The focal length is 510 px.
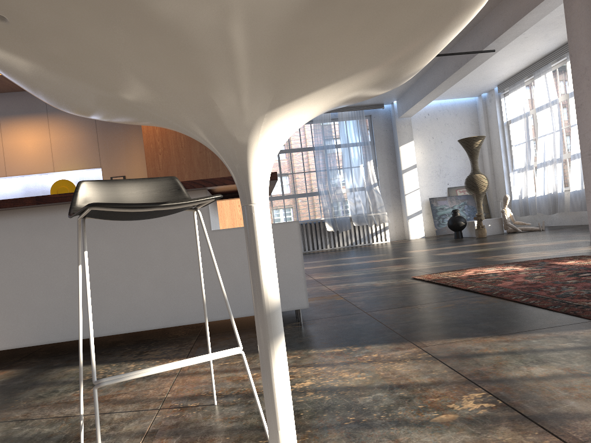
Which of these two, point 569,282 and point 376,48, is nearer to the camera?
point 376,48

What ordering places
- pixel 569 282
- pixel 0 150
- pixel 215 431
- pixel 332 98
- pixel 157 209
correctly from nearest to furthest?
1. pixel 332 98
2. pixel 157 209
3. pixel 215 431
4. pixel 569 282
5. pixel 0 150

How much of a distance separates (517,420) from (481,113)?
15.0 m

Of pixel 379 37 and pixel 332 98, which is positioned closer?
pixel 379 37

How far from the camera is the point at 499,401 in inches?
61.6

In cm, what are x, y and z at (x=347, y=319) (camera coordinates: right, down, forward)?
(19, 55, 324)

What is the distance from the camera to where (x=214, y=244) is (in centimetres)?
312

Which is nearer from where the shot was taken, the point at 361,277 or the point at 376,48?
the point at 376,48

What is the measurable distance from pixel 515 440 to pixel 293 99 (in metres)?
1.02

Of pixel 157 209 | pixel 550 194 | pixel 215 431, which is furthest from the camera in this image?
pixel 550 194

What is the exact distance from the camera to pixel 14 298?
2969mm

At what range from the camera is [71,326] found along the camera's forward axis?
3.01m

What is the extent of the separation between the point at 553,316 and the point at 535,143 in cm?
1173

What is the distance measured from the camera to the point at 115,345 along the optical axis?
3273 mm

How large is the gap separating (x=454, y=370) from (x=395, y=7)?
1538mm

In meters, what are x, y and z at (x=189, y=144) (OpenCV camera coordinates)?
(-1.29, -0.89, 5.16)

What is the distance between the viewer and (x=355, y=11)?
0.69 meters

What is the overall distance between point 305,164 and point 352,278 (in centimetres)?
929

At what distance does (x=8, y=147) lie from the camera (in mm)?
5463

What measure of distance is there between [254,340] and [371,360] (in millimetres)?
928

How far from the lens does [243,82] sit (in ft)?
2.56

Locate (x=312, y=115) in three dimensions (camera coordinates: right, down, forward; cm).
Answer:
(-1, -22, 95)

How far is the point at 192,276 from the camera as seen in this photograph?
122 inches
